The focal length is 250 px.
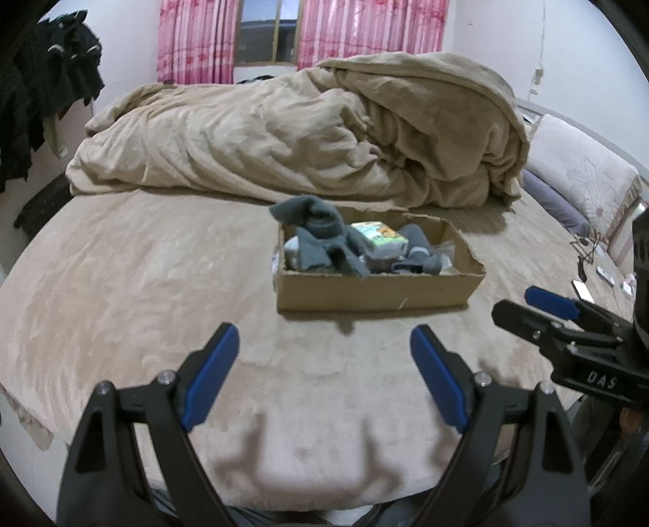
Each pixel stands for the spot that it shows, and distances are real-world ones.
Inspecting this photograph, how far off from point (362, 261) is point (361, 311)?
0.058 metres

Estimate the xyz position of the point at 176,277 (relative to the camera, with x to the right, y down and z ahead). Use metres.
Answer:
(-0.190, 0.020, 0.283)

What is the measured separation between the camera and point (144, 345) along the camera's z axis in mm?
207

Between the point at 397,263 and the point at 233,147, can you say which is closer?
the point at 397,263

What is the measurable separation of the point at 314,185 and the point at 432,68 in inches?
11.94

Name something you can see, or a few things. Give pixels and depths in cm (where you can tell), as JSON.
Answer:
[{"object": "shallow cardboard box", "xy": [377, 289], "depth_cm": 25.3}, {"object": "green tissue pack", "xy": [379, 238], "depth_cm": 27.4}, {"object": "pillow", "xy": [580, 178]}, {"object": "crumpled beige duvet", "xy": [308, 137], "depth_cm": 38.2}]

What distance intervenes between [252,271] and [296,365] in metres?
0.137

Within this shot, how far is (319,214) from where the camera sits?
0.251 meters

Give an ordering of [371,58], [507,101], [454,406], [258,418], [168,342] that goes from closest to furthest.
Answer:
[454,406] → [258,418] → [168,342] → [507,101] → [371,58]

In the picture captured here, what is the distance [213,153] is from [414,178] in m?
0.410

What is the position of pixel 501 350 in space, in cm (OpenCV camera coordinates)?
(23.9, 11.8, 25.4)

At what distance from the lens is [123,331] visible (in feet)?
0.686

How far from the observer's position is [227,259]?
0.321 meters

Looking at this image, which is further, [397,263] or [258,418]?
[397,263]

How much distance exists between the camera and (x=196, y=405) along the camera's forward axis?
67mm

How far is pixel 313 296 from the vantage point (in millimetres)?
251

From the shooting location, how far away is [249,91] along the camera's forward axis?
21.48 inches

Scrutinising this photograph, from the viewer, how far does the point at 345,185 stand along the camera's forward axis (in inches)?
17.37
